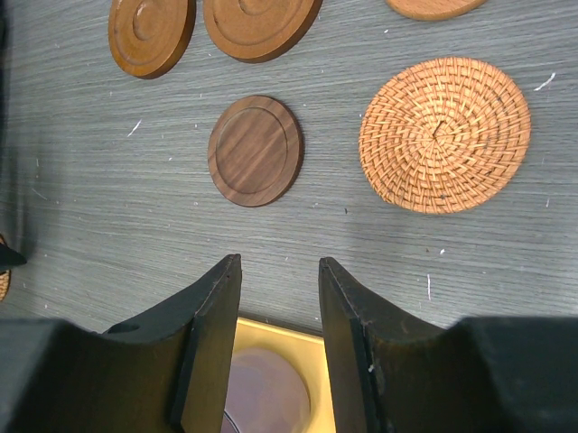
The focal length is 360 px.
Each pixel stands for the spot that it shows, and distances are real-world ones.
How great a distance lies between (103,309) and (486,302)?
14.73 inches

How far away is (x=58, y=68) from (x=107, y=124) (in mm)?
123

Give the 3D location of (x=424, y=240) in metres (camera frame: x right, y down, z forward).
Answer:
(0.092, 0.013, 0.231)

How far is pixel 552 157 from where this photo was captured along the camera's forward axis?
197mm

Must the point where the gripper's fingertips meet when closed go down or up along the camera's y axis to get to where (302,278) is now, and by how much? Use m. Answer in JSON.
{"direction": "down", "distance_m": 0.027}

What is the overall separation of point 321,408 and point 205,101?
0.889 ft

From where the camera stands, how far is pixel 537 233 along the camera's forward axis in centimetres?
20.2

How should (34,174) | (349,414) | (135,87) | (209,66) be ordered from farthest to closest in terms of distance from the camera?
(34,174), (135,87), (209,66), (349,414)

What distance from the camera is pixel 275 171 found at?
0.276 meters

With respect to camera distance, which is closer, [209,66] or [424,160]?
[424,160]

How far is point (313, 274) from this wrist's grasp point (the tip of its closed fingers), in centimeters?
12.5

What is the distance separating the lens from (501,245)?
210 millimetres

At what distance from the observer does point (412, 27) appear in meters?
0.231

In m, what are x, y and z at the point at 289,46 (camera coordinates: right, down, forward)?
(0.004, -0.134, 0.271)

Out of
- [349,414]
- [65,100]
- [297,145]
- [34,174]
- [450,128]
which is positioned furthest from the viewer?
[34,174]

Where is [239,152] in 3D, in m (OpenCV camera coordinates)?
(-0.036, -0.056, 0.292)

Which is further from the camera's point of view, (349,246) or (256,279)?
(256,279)

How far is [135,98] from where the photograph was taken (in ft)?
1.178

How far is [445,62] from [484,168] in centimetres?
7.0

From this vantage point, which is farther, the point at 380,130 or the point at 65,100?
the point at 65,100

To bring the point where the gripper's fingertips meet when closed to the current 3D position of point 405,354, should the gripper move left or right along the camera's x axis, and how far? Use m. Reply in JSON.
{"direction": "right", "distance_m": 0.018}

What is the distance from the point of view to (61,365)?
36 mm

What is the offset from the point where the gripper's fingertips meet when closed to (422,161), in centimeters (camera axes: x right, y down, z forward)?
(9.0, -5.5, 7.6)

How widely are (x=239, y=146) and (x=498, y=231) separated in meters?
0.196

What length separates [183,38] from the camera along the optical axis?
31.7cm

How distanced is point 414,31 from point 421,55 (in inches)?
0.68

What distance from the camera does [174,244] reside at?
338 mm
